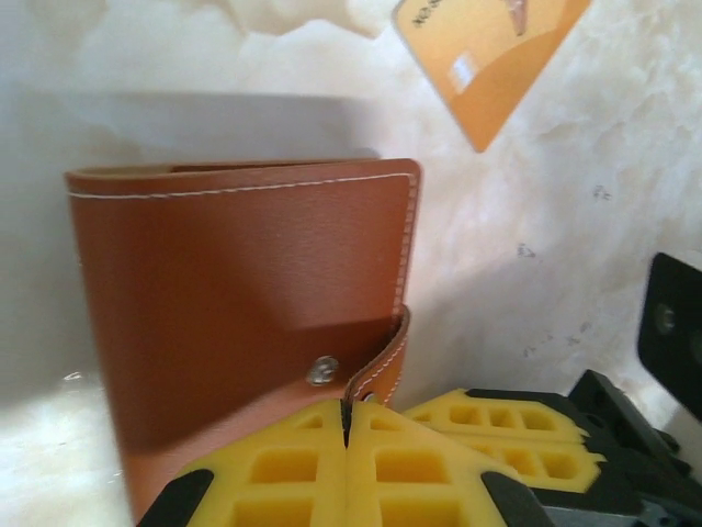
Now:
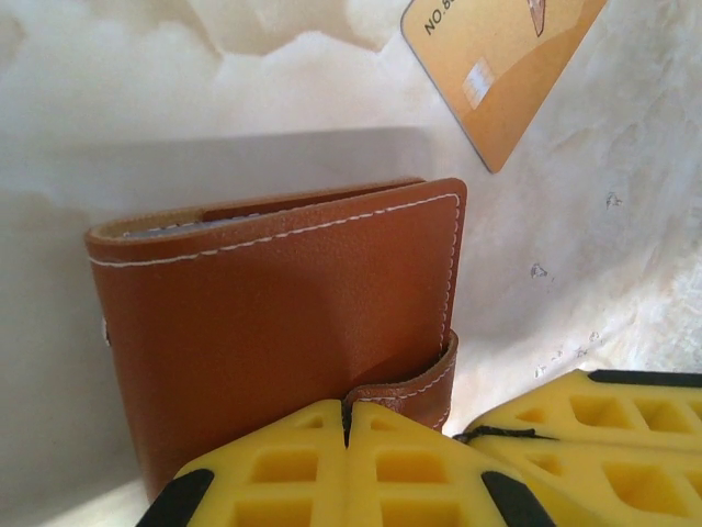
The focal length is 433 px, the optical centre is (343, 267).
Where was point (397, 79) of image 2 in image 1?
[390, 63]
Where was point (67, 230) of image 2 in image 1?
[122, 157]
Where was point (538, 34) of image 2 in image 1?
[518, 34]
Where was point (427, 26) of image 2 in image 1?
[415, 21]
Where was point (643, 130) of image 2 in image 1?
[630, 130]
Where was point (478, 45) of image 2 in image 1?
[463, 40]
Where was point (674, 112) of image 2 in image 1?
[663, 116]
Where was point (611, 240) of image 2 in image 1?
[601, 233]
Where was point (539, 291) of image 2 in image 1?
[526, 271]
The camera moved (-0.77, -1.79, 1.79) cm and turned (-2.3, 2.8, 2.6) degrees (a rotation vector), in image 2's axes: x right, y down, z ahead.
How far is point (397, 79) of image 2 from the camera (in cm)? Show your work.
Match in image 1: (390, 63)
Lens distortion: small
Without the rotation = (390, 63) rotated by (2.3, -2.8, -2.6) degrees = (360, 41)
Parallax in y = 41 - 79 = -38 px
Pixels from centre = 41 - 267 = -226 px
Depth = (focal length · move down - pixels from centre · move ahead) / parallax = (433 · (-1.79) - (-226) · 1.79) / (-38) = (-775.07 - (-404.54)) / (-38) = -370.53 / (-38) = 9.8 cm
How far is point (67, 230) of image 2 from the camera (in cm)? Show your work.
Match in image 1: (122, 157)
Lens distortion: small
Without the rotation = (122, 157) rotated by (2.3, -2.8, -2.6) degrees = (87, 146)
Parallax in y = 146 - 230 = -84 px
Pixels from centre = 146 - 267 = -121 px
Depth = (focal length · move down - pixels from centre · move ahead) / parallax = (433 · (-1.79) - (-121) · 1.79) / (-84) = (-775.07 - (-216.59)) / (-84) = -558.48 / (-84) = 6.6 cm
